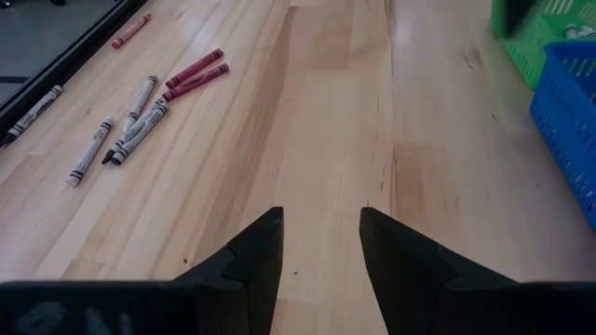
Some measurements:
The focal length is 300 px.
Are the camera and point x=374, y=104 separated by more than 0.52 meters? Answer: no
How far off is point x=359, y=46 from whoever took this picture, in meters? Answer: Maybe 0.351 meters.
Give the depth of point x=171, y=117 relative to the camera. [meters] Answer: Somewhere near 0.304 meters.
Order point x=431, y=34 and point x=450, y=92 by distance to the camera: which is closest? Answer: That's point x=450, y=92.
